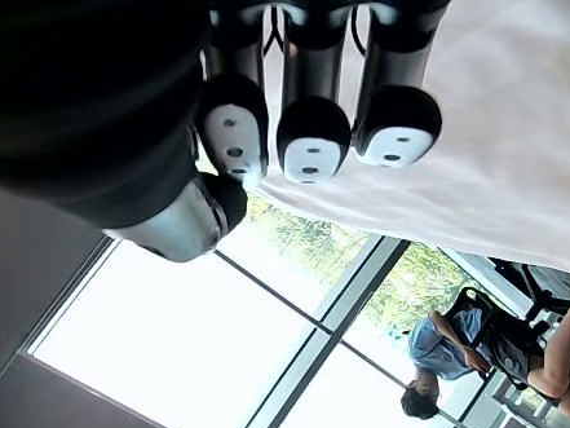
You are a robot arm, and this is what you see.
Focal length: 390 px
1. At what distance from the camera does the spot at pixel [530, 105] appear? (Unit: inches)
About 9.6 inches
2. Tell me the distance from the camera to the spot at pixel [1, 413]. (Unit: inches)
About 68.6 inches
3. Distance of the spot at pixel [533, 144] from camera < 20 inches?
Yes
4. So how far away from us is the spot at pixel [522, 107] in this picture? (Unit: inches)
About 9.8 inches
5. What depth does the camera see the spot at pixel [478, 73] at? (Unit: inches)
About 9.7 inches
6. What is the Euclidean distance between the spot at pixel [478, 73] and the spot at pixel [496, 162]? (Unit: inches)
About 2.7 inches
